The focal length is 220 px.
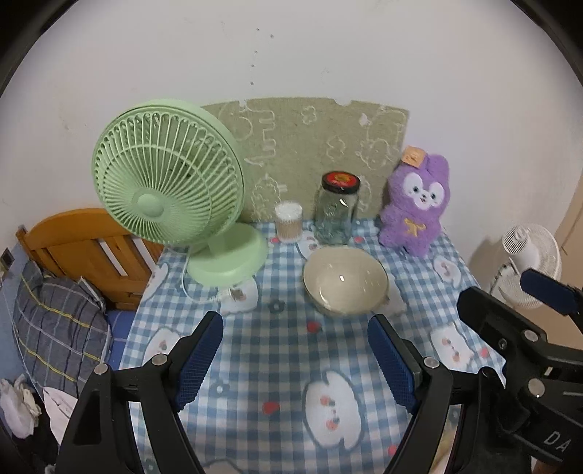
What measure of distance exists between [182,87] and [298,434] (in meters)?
0.579

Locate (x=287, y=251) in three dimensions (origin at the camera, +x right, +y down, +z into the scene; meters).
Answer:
(-0.013, -0.007, 0.449)

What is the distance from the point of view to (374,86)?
307mm

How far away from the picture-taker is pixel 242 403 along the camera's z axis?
249mm

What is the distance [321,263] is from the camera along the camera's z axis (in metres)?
0.352

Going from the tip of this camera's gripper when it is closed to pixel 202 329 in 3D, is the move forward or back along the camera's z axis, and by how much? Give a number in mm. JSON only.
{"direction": "back", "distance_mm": 37}

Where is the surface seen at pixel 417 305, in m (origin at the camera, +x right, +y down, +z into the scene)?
(0.220, 0.090, 0.351)

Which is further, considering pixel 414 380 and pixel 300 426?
pixel 300 426

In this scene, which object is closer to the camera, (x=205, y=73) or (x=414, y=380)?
(x=414, y=380)

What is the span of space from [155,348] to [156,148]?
30.2 centimetres

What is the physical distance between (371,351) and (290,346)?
0.122m

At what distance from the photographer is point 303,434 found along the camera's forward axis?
0.219 m

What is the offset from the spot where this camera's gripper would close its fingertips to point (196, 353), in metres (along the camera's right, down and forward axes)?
(-0.040, 0.006, -0.051)

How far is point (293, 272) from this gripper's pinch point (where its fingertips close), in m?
0.283

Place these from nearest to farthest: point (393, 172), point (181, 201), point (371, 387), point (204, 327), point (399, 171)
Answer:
1. point (204, 327)
2. point (181, 201)
3. point (371, 387)
4. point (399, 171)
5. point (393, 172)

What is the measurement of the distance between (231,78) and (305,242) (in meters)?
0.358

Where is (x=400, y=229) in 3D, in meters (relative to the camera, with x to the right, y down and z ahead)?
(0.213, -0.050, 0.414)

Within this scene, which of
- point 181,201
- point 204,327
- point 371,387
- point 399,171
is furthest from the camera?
point 399,171

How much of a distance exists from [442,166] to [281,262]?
1.271 feet

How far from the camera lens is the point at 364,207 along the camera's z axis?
0.500m

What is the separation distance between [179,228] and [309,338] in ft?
0.784

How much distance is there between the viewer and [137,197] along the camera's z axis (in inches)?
7.90

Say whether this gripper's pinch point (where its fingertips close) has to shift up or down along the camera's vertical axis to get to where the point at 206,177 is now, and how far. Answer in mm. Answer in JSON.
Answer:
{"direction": "up", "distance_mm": 115}

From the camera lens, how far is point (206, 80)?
285 millimetres

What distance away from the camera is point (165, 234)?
9.99 inches

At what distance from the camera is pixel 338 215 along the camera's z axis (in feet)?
1.299

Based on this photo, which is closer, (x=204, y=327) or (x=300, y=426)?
(x=204, y=327)
